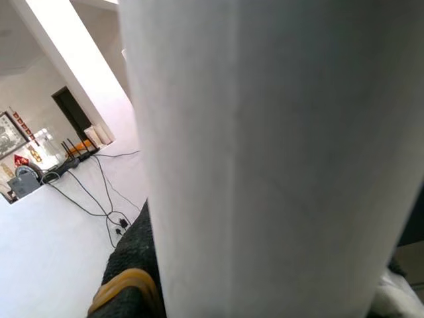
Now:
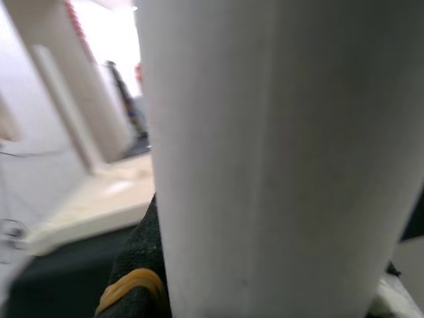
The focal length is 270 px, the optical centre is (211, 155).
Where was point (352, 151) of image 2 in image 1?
out of view
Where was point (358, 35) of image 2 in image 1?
out of view
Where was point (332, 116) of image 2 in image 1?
out of view
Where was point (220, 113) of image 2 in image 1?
out of view
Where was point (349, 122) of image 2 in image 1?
out of view
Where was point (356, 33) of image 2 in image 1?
out of view
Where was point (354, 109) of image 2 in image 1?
out of view
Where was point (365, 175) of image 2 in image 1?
out of view
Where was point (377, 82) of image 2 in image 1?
out of view
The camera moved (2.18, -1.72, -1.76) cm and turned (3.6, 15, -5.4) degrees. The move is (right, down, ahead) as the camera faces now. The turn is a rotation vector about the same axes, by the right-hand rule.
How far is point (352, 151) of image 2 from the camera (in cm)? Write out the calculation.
Match in image 1: out of view, so can't triangulate
Estimated depth: about 4.5 cm
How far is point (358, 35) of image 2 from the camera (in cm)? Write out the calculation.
Match in image 1: out of view, so can't triangulate
Estimated depth: about 3.9 cm
